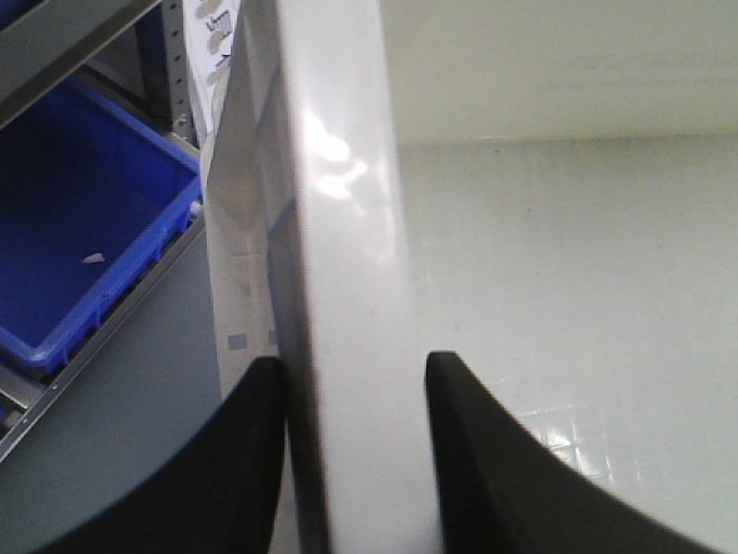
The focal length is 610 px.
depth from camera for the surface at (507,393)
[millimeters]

310 mm.

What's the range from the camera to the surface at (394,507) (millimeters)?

75 mm.

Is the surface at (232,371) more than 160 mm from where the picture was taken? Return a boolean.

True

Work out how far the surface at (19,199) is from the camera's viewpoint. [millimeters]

1018 mm.

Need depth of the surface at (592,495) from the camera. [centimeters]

7 cm.

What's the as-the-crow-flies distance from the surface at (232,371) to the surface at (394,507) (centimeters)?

19 cm.

